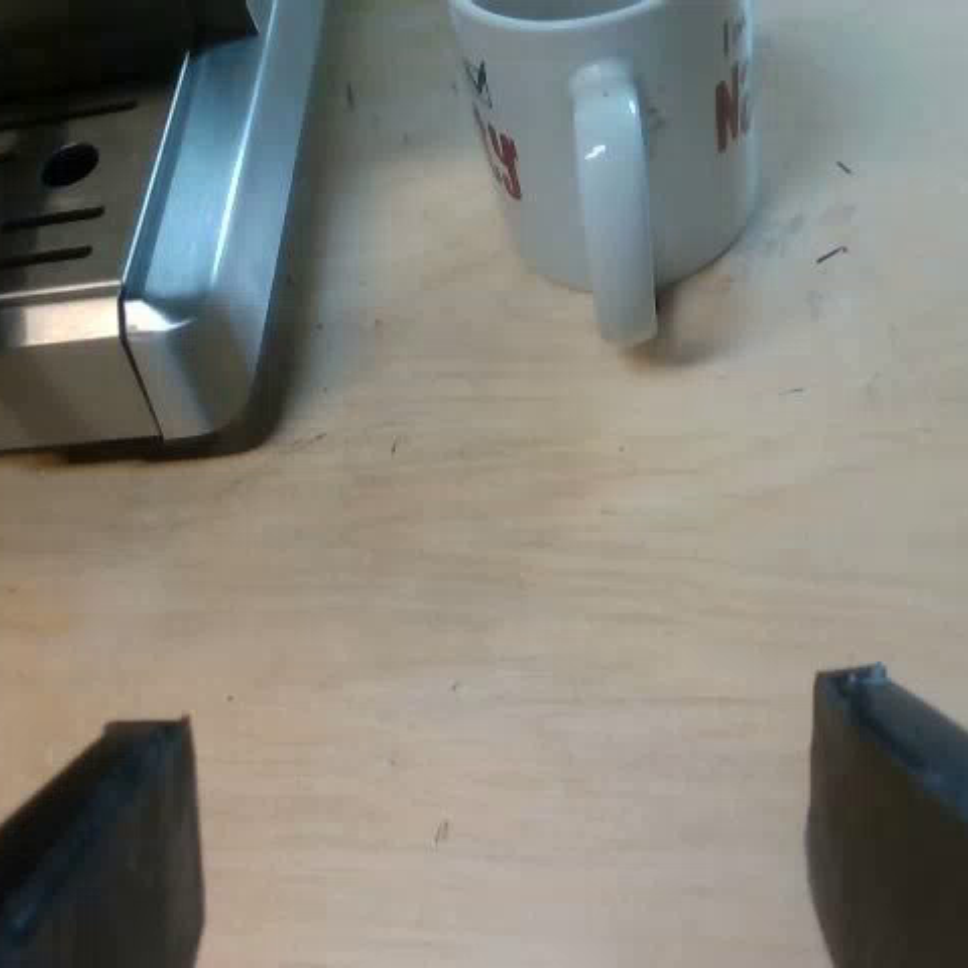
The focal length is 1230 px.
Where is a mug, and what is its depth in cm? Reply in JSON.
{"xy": [618, 122], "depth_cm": 29.8}
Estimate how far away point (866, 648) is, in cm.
29.6
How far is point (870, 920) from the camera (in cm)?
10.1
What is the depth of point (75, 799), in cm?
9.3
